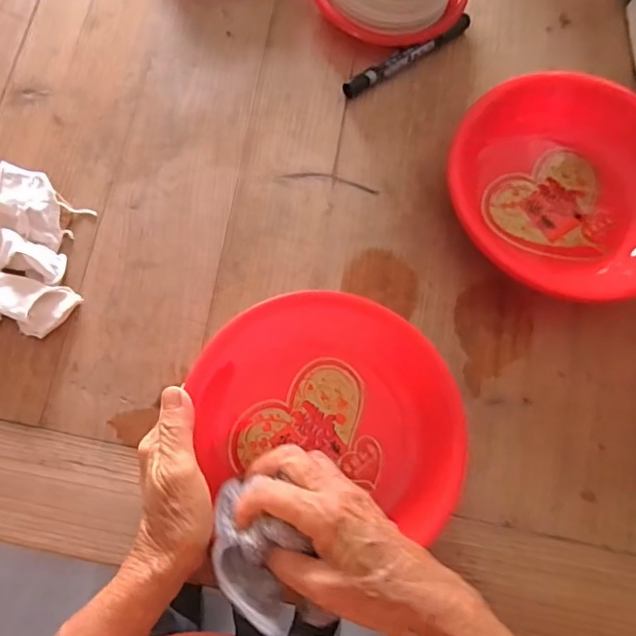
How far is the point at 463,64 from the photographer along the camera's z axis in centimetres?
53.3

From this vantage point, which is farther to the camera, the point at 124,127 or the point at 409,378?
the point at 124,127

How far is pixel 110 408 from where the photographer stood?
1.278 ft

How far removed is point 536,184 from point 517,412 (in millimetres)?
191

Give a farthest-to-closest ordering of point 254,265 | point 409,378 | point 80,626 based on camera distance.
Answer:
point 254,265 → point 409,378 → point 80,626

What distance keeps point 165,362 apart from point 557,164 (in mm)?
366

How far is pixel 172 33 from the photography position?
50.8 cm

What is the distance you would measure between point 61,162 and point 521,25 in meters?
0.439

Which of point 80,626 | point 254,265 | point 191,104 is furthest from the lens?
point 191,104

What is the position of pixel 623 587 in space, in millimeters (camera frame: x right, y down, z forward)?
(212, 191, 411)

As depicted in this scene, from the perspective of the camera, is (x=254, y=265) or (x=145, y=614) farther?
(x=254, y=265)

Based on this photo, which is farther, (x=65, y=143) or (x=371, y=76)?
(x=371, y=76)

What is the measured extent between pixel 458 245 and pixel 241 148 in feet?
0.658

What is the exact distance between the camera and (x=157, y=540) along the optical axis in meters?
0.306

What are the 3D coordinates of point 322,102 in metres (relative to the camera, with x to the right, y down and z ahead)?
(0.001, -0.188, 0.503)

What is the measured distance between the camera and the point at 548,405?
440mm

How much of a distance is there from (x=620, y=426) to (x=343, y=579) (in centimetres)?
26.2

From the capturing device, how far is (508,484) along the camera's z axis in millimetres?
425

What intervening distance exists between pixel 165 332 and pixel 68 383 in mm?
83

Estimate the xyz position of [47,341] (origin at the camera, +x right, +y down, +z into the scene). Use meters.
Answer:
(-0.208, 0.018, 0.398)

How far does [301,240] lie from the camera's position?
1.492ft

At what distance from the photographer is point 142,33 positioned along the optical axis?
19.73 inches

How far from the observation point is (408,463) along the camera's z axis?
0.395m
